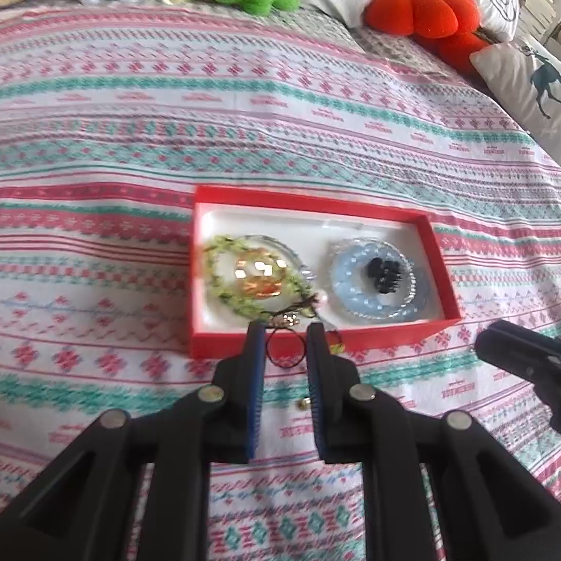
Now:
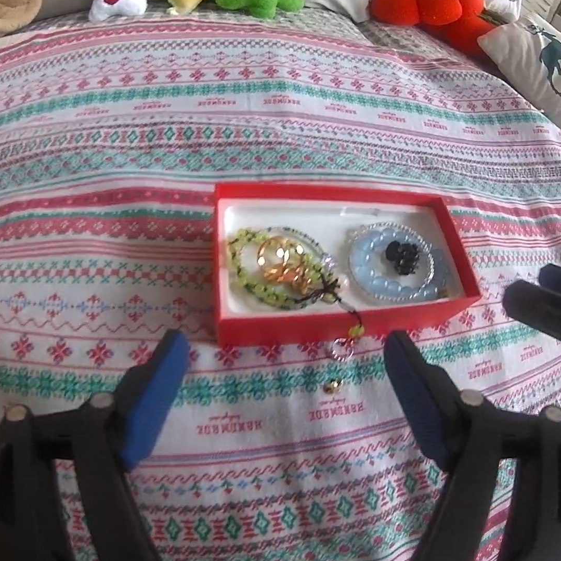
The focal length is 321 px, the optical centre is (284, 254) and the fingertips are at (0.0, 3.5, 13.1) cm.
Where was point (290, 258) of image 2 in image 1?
[272, 272]
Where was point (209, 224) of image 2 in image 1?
[186, 227]
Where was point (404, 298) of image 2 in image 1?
[383, 317]
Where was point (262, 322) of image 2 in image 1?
[237, 334]
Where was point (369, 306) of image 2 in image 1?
[348, 324]
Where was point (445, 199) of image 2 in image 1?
[428, 216]
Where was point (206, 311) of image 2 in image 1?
[178, 319]
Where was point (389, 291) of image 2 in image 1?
[369, 310]
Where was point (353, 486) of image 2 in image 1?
[324, 503]
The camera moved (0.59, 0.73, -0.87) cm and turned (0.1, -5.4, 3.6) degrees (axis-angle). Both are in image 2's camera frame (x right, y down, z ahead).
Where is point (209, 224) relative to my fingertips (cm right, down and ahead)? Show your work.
In image 1: (186, 227)
Lens distortion: small
Corrected for the turn = (186, 227) rotated by (-0.1, 5.4, -3.6) degrees = (217, 233)
Parallax in y = 233 − 224 = 9 px, too small to triangulate
Depth ≈ 24.7 cm
Right of the camera = (x − centre x) × depth ÷ focal length = (209 − 284) × 24.7 ÷ 321 = -5.8 cm
Down from the camera = (y − centre y) × depth ÷ focal length = (224 − 254) × 24.7 ÷ 321 = -2.3 cm
From the fingertips = (right, down, depth) − fingertips = (-5.8, -2.3, 24.7) − (0.0, 3.5, 13.1) = (-5.8, -5.8, 11.6) cm
If I closed now, would that point be between the fingertips? no
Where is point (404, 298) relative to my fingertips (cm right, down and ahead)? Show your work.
In image 1: (383, 317)
Lens distortion: too large to triangulate
Depth ≈ 19.9 cm
Right of the camera ≈ 7.9 cm
Down from the camera ≈ 2.9 cm
From the fingertips = (right, down, depth) − fingertips = (7.9, 2.9, 19.9) − (0.0, 3.5, 13.1) = (7.9, -0.6, 6.8) cm
If I closed now, would that point be between the fingertips? no
